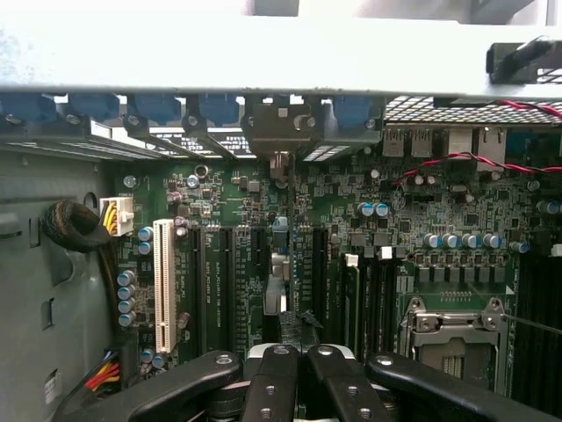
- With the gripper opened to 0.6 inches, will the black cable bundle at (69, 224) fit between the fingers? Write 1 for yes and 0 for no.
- 0
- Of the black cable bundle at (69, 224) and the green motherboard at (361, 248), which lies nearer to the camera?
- the black cable bundle
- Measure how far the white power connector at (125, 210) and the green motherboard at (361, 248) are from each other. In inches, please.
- approximately 6.1 inches
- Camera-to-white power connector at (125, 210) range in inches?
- approximately 8.5 inches
